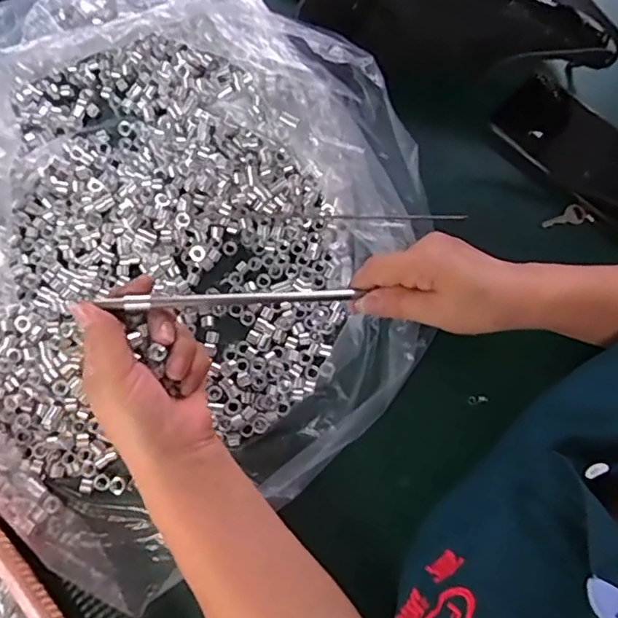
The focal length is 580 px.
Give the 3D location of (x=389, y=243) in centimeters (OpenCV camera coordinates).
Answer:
(6.7, -5.5, 47.9)

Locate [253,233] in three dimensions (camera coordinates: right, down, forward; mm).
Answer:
(-47, -64, 490)

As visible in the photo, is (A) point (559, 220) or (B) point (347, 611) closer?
(B) point (347, 611)

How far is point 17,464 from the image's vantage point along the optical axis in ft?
1.451

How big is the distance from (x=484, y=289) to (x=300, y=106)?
8.44 inches

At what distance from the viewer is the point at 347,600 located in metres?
0.401

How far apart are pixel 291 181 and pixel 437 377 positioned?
0.204 meters

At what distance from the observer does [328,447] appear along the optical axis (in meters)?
0.440

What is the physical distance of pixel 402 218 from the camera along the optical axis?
18.71 inches

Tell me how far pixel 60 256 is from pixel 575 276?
16.15 inches

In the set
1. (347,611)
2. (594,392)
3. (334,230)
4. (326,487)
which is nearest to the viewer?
(594,392)

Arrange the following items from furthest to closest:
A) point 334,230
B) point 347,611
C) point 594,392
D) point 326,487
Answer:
1. point 334,230
2. point 326,487
3. point 347,611
4. point 594,392

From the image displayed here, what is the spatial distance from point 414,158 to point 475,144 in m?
0.063

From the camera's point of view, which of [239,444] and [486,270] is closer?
[486,270]

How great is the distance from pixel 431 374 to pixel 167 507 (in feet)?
0.743

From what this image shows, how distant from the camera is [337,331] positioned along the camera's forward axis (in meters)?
0.471

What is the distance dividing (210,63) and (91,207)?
16.4cm

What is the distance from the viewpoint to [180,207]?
49.1 cm

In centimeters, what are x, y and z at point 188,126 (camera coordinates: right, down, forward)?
(-10.4, -15.8, 49.7)

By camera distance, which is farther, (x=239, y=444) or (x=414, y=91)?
(x=414, y=91)

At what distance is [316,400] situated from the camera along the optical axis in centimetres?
45.7

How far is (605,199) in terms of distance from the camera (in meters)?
0.487

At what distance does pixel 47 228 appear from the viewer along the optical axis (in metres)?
0.495
